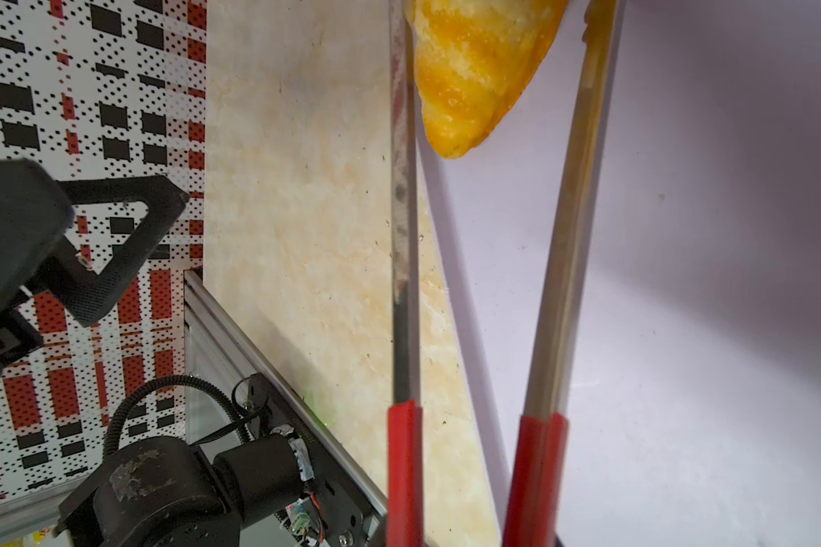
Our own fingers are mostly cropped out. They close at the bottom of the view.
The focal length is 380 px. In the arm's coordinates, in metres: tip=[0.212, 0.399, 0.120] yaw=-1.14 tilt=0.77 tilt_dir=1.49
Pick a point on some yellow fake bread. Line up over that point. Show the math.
Yellow fake bread: at (484, 33)
Spot straight below the gripper: (607, 421)
Offset right in the image ≈ -0.037 m
Offset up in the image ≈ 0.147 m
Image right, in the arm's axes = (cos(yaw), sin(yaw)) = (cos(-1.14), sin(-1.14)) = (0.418, -0.909)
Image up, in the arm's axes = (-sin(yaw), cos(yaw)) = (0.909, 0.418)
Move = offset right · image right + offset up · image up = -0.037 · (0.418, -0.909) + 0.147 · (0.909, 0.418) = (0.118, 0.095) m
New position = tip + move = (0.212, 0.399) + (0.118, 0.095) = (0.330, 0.494) m
Distance to move = √(0.118² + 0.095²) = 0.151 m
Already lined up (within 0.02 m)? 0.151 ≥ 0.02, so no
